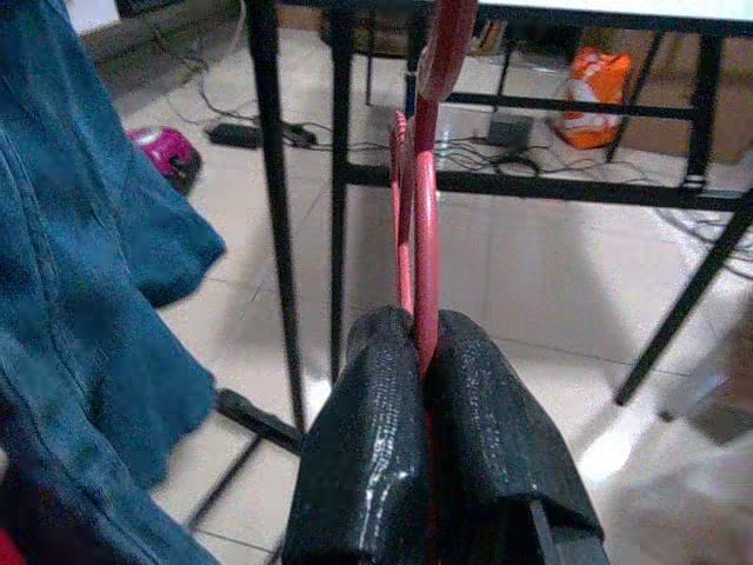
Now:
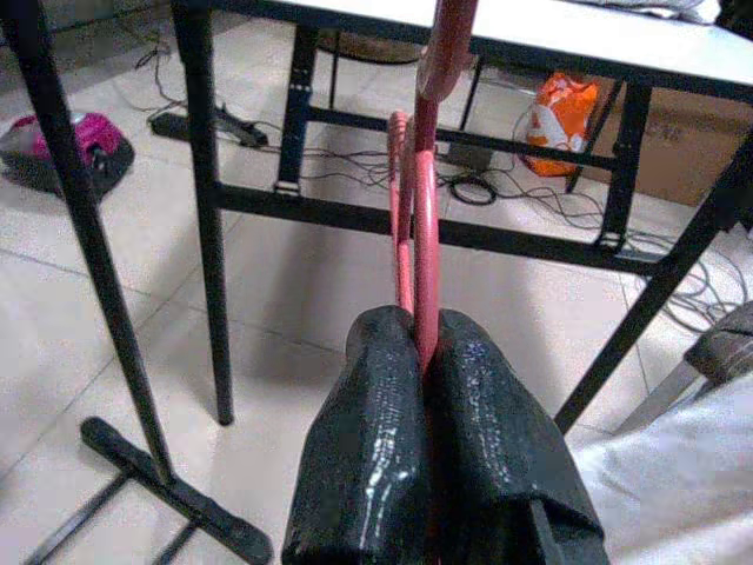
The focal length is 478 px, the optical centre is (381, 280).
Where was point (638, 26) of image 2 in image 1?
out of view
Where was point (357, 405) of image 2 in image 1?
on the gripper
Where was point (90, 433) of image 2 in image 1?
[224, 403]
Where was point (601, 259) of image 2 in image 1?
[685, 199]
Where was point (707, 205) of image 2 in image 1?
out of view
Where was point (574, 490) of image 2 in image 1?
on the gripper
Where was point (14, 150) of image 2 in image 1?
hidden
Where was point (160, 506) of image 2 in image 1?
[293, 464]
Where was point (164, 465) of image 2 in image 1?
[299, 424]
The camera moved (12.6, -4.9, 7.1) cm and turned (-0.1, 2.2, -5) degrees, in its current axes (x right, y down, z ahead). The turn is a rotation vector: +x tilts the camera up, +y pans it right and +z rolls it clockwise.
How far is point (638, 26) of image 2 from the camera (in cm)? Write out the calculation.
Same point in image 1: out of view, so can't triangulate
Estimated depth ≈ 56.1 cm
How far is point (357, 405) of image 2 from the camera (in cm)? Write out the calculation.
Same point in image 1: it moves with the camera, so can't triangulate
Estimated depth ≈ 6.2 cm
